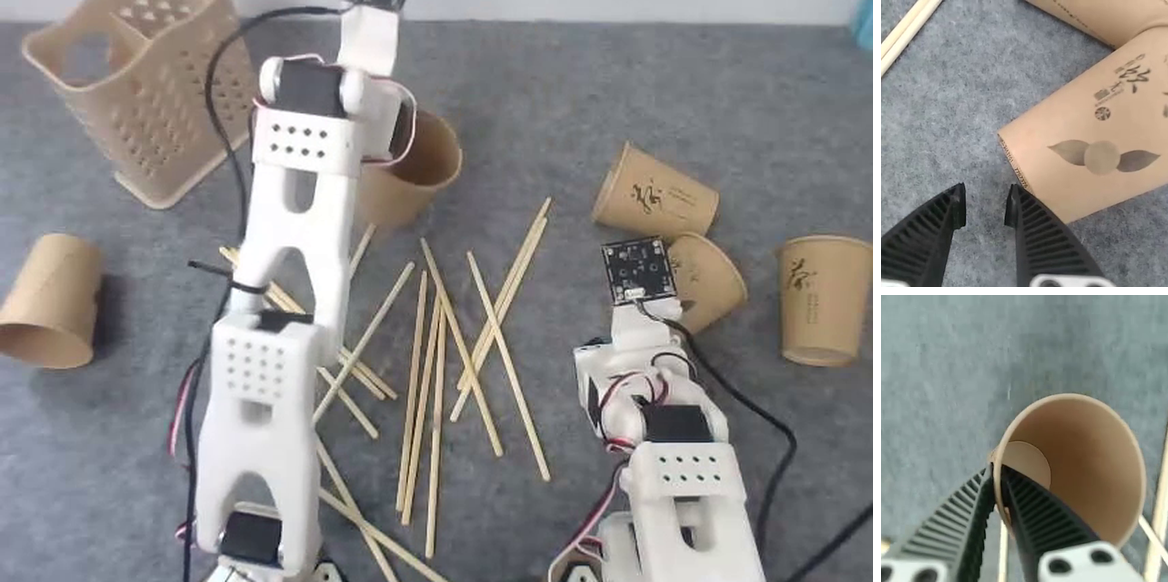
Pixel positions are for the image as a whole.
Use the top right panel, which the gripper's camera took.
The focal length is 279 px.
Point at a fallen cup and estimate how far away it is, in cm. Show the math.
Pixel: (1093, 161)
Endpoints: (1080, 76), (1155, 187)
Size in the image = sqrt((1155 - 1080)^2 + (187 - 76)^2) = 134 px
Physical size: about 5.6 cm
Depth = focal length * physical size / size in the image = 279 * 5.6 / 134 = 11.7 cm
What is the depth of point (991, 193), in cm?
15.9
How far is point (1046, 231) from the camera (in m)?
0.094
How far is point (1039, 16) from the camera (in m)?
0.181
